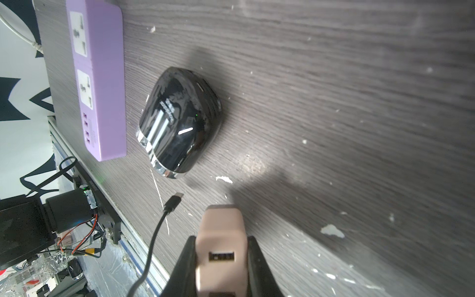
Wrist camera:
the purple power strip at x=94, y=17 forward separation from the jaw tips along the approach axis: 12 cm
L/R of the purple power strip w.r.t. gripper: Left
gripper line to the purple power strip, vertical (wrist cam): Up: 12 cm
